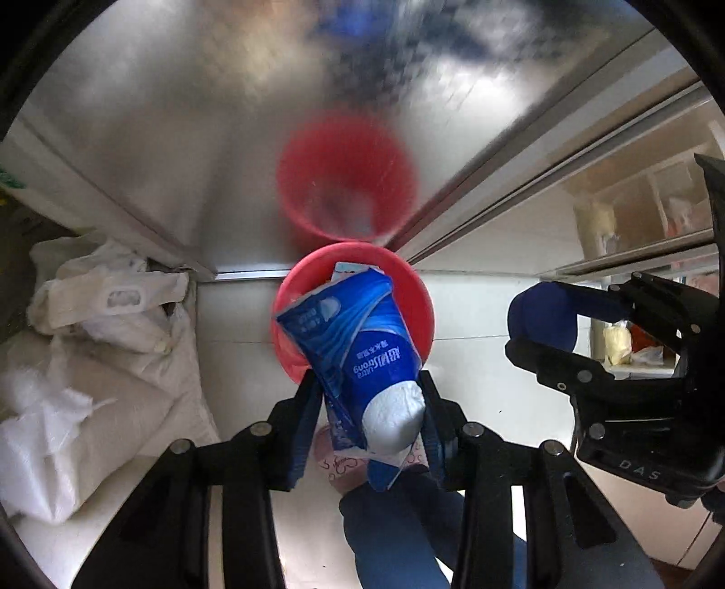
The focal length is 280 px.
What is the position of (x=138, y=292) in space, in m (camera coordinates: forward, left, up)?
(0.277, 0.300, 0.014)

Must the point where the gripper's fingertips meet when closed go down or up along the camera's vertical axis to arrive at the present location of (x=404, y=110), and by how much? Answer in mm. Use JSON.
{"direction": "up", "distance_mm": 142}

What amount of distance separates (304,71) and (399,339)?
13.1 cm

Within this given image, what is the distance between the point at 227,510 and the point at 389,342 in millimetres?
78

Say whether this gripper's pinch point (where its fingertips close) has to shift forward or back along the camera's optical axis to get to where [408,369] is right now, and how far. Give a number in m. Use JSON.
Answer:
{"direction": "back", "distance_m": 0.030}

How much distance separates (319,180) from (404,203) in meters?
0.09

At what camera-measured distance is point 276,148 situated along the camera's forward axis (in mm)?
157

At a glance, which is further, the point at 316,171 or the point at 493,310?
the point at 493,310

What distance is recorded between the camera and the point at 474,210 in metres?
0.26

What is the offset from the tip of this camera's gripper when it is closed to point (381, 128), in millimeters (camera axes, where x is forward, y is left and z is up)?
(12, -10, 140)

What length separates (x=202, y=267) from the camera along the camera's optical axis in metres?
0.40

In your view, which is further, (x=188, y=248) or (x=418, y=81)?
(x=188, y=248)

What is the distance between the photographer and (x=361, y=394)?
9.5cm

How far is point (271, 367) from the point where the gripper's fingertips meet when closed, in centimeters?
44.6

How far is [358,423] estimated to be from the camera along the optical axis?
3.70 inches

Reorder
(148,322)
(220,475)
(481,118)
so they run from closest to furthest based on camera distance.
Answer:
1. (220,475)
2. (481,118)
3. (148,322)

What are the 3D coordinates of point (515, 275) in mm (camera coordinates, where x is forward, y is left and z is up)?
(693, -422, 79)

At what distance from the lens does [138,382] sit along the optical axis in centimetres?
28.1

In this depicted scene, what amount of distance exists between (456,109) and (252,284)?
1.634ft

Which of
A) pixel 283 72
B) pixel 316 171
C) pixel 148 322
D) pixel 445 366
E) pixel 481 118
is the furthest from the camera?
pixel 445 366

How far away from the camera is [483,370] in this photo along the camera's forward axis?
25.79 inches

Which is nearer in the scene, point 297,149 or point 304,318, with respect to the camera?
point 304,318

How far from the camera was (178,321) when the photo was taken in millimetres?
360

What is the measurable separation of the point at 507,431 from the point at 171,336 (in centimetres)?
83.5

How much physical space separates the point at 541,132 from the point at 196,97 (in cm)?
19.9

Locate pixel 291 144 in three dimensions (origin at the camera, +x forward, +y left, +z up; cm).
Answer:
(15.5, 4.8, 10.4)

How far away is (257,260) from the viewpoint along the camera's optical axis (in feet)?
1.30
